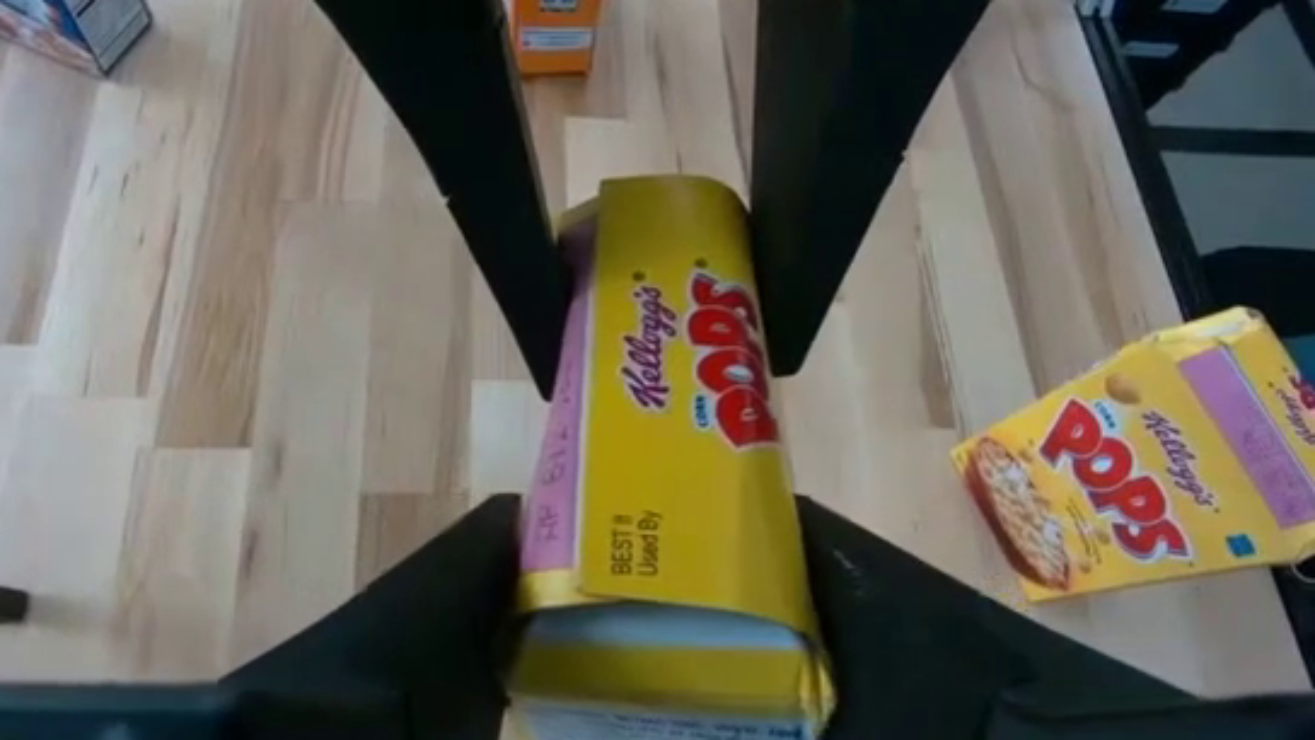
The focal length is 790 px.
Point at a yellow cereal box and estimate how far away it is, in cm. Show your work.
Pixel: (1168, 475)
Opposite edges: (1105, 361), (1217, 570)
Size in pixels = sqrt((1217 - 1105)**2 + (570 - 361)**2) = 237 px
Physical size ~ 7.4 cm
Distance from the camera = focal length * physical size / size in pixels = 790 * 7.4 / 237 = 24.7 cm
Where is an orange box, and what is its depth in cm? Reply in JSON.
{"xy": [549, 54], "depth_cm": 39.0}
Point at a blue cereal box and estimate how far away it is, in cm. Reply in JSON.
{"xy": [56, 1], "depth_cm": 33.1}
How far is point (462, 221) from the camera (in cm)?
9.4
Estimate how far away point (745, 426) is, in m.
0.090
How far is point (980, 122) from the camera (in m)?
0.434
